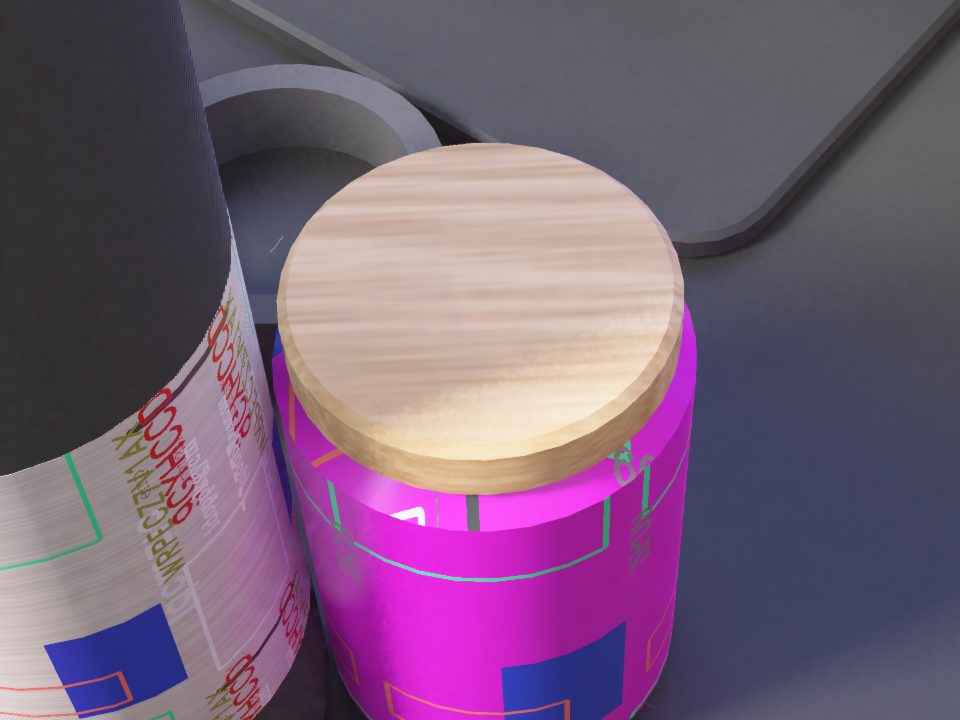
depth reading for the jar at pixel column 489, row 433: 31.1 centimeters
distance from camera to the spot at pixel column 128, row 474: 29.4 centimeters
the spot at pixel column 245, row 255 depth value: 50.9 centimeters
